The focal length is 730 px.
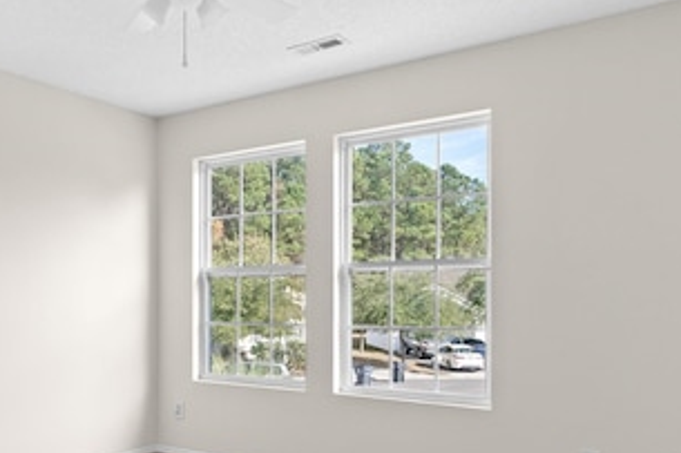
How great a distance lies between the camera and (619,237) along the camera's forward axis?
3.91 m

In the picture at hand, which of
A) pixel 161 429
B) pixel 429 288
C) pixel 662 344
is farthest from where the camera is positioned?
pixel 161 429

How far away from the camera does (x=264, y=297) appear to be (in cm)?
509

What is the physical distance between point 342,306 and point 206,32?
1.93m

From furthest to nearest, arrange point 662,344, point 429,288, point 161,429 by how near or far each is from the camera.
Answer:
point 161,429
point 429,288
point 662,344

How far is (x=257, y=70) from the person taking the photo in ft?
14.8

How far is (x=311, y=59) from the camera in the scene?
437cm

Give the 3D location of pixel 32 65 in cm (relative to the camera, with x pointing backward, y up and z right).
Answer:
(-419, 97, -184)

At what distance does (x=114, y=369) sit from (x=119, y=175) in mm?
1402

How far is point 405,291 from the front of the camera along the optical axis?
14.9ft

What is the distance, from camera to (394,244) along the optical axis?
461 cm

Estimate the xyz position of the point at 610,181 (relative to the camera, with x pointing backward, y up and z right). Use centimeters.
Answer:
(-395, 20, 128)

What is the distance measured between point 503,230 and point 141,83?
7.80 ft

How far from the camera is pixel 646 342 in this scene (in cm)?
380

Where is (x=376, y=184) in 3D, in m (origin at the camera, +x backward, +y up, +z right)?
(-4.73, 0.25, 0.20)

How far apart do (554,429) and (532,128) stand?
1577 millimetres

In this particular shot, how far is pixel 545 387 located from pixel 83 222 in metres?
3.01

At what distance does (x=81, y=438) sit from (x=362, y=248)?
89.1 inches

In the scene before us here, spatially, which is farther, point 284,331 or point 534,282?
point 284,331

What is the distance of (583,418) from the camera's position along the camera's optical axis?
3.90 metres

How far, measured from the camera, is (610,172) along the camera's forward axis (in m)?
3.95

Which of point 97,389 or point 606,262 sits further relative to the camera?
point 97,389
